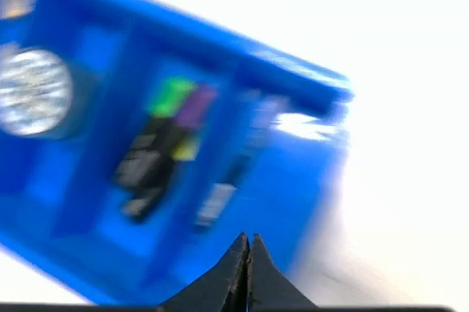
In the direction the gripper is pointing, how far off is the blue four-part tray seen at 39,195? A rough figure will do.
Around 14 centimeters forward.
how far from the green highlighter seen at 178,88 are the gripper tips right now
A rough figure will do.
That's about 21 centimeters.
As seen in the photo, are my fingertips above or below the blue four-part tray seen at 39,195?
In the photo, the fingertips are below the blue four-part tray seen at 39,195.
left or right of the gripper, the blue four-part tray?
Left, as far as I can tell.
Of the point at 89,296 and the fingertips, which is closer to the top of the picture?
The fingertips are nearer the top of the picture than the point at 89,296.
